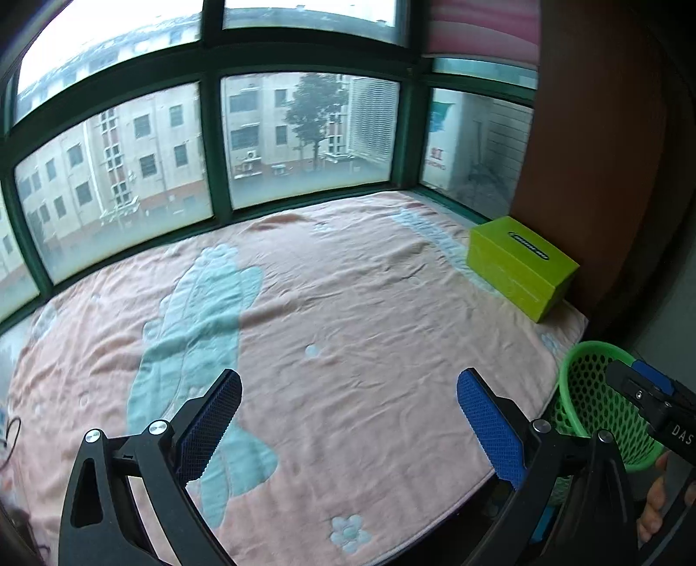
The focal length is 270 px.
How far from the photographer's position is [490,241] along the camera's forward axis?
0.444 metres

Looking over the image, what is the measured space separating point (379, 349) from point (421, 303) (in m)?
0.123

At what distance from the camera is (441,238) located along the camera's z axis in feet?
2.012

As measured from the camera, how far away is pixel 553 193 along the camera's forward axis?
1.317ft

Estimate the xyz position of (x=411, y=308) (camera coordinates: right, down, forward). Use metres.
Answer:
(0.104, 0.019, 0.424)

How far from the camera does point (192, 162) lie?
52.1 centimetres

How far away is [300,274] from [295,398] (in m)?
0.247

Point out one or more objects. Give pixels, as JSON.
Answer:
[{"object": "green-framed bay window", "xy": [213, 144]}]

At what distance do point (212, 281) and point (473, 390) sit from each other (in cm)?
48.0

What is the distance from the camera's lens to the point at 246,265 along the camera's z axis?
502 millimetres

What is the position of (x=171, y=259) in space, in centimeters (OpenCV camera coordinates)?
(-40.1, -8.4, 51.2)

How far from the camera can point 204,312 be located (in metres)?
0.398

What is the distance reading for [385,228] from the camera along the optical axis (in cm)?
63.3

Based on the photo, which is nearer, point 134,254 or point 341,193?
point 134,254

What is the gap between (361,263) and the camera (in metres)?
0.514

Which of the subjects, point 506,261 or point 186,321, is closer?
point 186,321

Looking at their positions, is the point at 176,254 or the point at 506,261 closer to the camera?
the point at 506,261

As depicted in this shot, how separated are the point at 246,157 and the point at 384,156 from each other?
0.472 m
